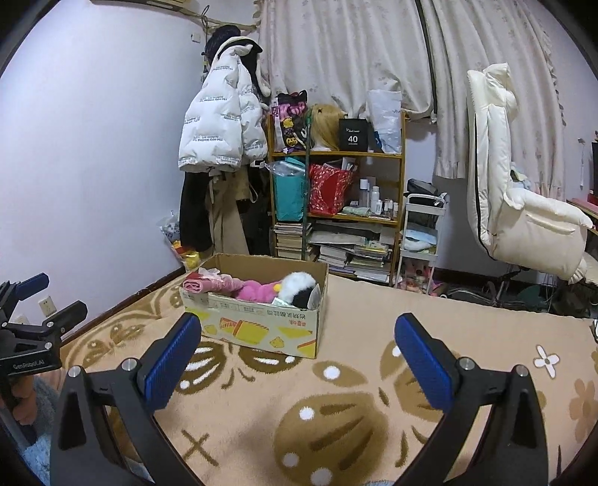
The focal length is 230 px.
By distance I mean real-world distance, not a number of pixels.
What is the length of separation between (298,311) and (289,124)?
1025 millimetres

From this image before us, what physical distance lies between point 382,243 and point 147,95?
1.624 meters

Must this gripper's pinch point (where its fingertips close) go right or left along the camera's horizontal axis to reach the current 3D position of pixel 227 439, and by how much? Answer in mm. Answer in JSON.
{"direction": "left", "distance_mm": 96}

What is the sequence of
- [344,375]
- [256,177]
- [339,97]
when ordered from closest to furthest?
1. [344,375]
2. [339,97]
3. [256,177]

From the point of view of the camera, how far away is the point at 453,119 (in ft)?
2.825

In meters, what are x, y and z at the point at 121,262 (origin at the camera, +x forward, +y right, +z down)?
(1.027, -0.996, 0.081)

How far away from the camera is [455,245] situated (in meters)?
1.200

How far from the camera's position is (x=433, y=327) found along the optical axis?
40.3 centimetres

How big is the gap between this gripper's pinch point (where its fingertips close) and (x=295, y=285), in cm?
21.8

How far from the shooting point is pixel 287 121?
3.407 feet

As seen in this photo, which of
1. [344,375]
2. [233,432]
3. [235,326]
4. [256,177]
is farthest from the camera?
[256,177]

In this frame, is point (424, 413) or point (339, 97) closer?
point (424, 413)

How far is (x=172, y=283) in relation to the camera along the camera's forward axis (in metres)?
0.614

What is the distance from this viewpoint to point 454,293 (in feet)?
3.462

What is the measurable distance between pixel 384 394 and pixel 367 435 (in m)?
0.076

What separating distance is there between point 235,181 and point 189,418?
1178 mm

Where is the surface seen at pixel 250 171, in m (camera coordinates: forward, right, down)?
(1.299, -0.282, -0.451)

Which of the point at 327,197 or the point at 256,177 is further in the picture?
the point at 256,177

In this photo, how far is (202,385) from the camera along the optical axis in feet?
0.990

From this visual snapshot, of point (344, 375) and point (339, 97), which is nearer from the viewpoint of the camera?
point (344, 375)

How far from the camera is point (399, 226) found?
1.051 metres

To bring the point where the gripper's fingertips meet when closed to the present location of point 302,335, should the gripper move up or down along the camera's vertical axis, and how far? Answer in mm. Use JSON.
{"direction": "down", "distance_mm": 98}

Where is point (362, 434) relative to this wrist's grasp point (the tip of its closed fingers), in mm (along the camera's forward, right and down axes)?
(96, 85, 214)

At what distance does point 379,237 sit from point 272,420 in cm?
110.7

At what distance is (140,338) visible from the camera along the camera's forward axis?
377mm

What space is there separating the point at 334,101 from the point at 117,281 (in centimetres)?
161.8

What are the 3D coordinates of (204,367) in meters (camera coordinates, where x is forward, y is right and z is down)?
(0.338, -0.162, 0.206)
